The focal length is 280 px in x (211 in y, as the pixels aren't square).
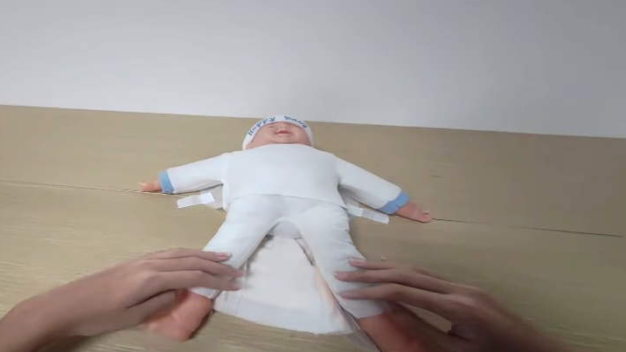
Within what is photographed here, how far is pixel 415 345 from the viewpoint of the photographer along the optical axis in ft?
0.984

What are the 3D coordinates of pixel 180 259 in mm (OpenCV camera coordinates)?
(-130, 114, 256)

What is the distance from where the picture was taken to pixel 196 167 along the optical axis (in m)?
0.424

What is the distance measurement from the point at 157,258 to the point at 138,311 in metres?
0.064

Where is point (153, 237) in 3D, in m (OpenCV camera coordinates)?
(-0.219, 0.116, 0.346)

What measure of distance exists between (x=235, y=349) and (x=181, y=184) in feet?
0.961

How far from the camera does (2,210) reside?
1.036 ft

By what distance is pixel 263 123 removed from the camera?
1.607ft

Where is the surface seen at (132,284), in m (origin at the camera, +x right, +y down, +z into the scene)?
(-0.153, 0.128, 0.204)

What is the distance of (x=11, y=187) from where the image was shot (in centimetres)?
35.7

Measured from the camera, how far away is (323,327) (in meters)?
0.284

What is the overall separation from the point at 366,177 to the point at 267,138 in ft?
0.559

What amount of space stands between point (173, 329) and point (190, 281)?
0.072 m

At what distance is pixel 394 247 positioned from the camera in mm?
458

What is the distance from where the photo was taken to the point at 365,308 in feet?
1.020

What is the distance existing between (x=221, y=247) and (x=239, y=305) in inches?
3.29

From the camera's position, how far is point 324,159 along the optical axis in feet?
1.497
